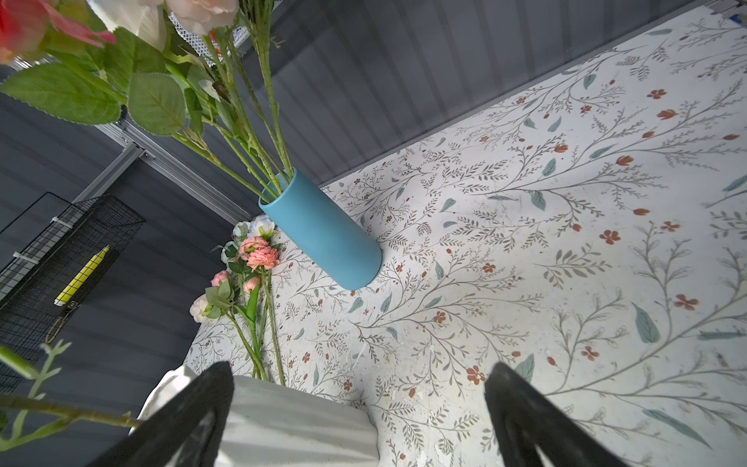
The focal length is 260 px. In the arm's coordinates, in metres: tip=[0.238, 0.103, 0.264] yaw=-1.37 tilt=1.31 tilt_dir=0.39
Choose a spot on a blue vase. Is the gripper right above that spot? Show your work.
Blue vase: pixel (304, 213)
Going straight down, the gripper lands at: (511, 454)
Gap right in the picture: about -0.136 m
Gap up in the picture: about 0.232 m
Picture right, in the arm's axes = (cos(yaw), sin(yaw)) = (cos(-1.37), sin(-1.37)) = (0.199, -0.980)
Picture up, in the arm's axes = (-sin(yaw), cos(yaw)) = (0.980, 0.199)
Move = gap right * picture right + gap up * picture up = -0.136 * (0.199, -0.980) + 0.232 * (0.980, 0.199) = (0.200, 0.179) m
New position = tip + move = (0.238, 0.103) + (0.200, 0.179) = (0.438, 0.282) m
Distance to move = sqrt(0.200^2 + 0.179^2) = 0.268 m
Lined up (within 0.02 m)? 0.268 >= 0.02, so no
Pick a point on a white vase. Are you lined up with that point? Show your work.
White vase: pixel (286, 427)
Going straight down, the gripper lands at: (511, 454)
Gap right in the picture: about -0.145 m
Gap up in the picture: about 0.013 m
Picture right, in the arm's axes = (cos(yaw), sin(yaw)) = (cos(-1.37), sin(-1.37)) = (0.199, -0.980)
Picture up, in the arm's axes = (-sin(yaw), cos(yaw)) = (0.980, 0.199)
Move = gap right * picture right + gap up * picture up = -0.145 * (0.199, -0.980) + 0.013 * (0.980, 0.199) = (-0.016, 0.145) m
New position = tip + move = (0.238, 0.103) + (-0.016, 0.145) = (0.222, 0.248) m
Distance to move = sqrt((-0.016)^2 + 0.145^2) = 0.146 m
Lined up (within 0.02 m)? 0.146 >= 0.02, so no
